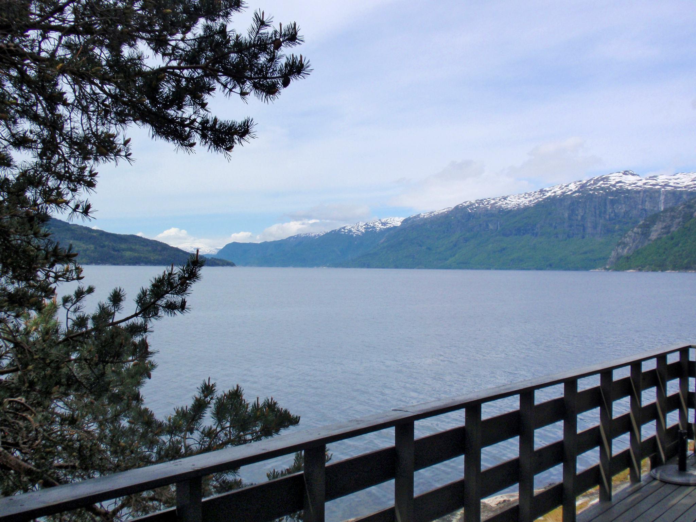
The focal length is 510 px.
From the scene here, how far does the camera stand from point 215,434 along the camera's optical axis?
5.33 meters

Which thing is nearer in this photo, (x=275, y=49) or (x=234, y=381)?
(x=275, y=49)

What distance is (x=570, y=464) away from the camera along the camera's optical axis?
3135 millimetres

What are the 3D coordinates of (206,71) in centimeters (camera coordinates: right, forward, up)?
(-104, 375, 140)

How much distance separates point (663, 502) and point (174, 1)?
5.06 m

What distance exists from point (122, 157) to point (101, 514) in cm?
249

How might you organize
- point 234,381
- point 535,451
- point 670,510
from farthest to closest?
1. point 234,381
2. point 670,510
3. point 535,451

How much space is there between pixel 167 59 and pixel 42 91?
91 centimetres

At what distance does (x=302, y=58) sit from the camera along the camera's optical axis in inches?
148

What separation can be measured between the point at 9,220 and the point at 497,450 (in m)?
13.5

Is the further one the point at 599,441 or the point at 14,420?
the point at 14,420

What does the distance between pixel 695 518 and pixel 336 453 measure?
35.3 ft

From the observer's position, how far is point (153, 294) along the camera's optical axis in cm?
423

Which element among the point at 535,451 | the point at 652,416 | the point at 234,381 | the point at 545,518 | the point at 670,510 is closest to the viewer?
the point at 535,451

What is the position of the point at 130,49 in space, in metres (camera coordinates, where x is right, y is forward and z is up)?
(-1.61, 3.76, 1.56)

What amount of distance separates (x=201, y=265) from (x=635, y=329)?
4114 cm

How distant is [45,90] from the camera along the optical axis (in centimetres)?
338

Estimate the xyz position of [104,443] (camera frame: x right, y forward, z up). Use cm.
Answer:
(-247, 515, -185)

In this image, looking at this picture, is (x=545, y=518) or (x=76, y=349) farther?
(x=545, y=518)

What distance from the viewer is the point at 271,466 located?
13180 millimetres

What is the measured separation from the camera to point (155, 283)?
13.7 ft

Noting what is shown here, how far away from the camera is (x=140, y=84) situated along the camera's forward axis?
3553 mm

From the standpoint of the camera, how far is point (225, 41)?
379 centimetres
